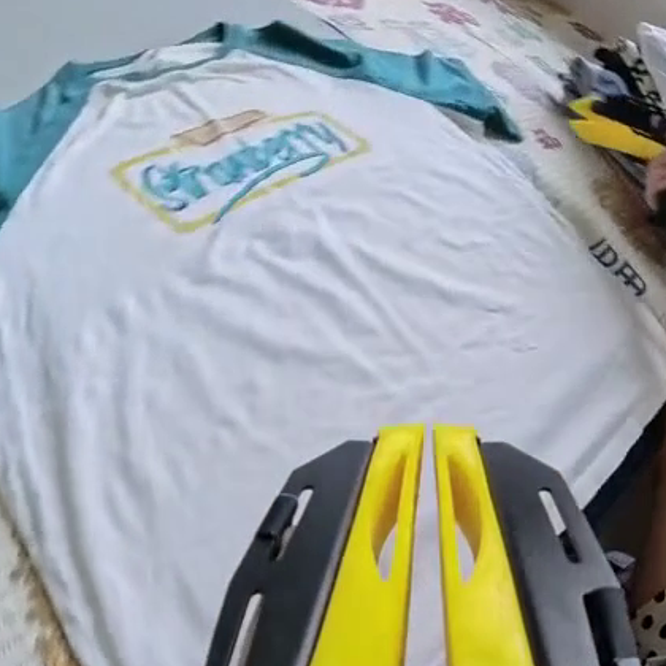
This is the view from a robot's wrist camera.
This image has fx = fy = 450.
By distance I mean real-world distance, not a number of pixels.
Q: Give an estimate of the distance between the point at column 505, row 65 and the point at column 446, row 49. Tell me briefly.
A: I'd say 20.3 centimeters.
Q: Give an estimate of the distance between the point at column 76, row 579 and the point at column 628, row 218. Tell me briefly.
A: I'd say 116.2 centimeters.
Q: Give an estimate of the distance between the point at column 603, row 382 and the point at column 159, row 351. Tell me briefly.
A: I'd say 59.3 centimeters.
Q: I want to know how far the point at column 505, row 65 is from the camera. Tell me briefly.
A: 115.9 centimeters, roughly.
Q: How far into the scene is the point at column 603, row 382, counting from the camera? Tell me briefly.
A: Close to 57.2 centimeters.
